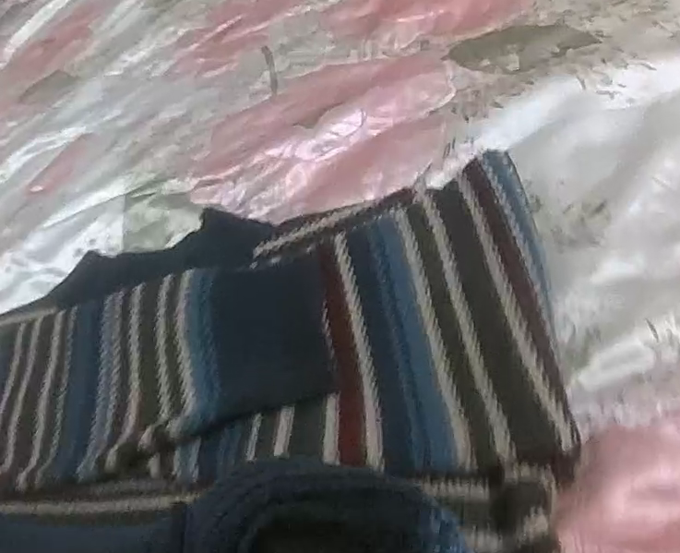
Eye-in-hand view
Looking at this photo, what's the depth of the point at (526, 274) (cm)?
27.1

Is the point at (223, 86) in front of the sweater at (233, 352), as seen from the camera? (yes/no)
No

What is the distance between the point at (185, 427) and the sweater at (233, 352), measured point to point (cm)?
5.5

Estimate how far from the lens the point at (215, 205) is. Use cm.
43.6

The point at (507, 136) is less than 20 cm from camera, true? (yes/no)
No

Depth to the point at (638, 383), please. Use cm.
24.3

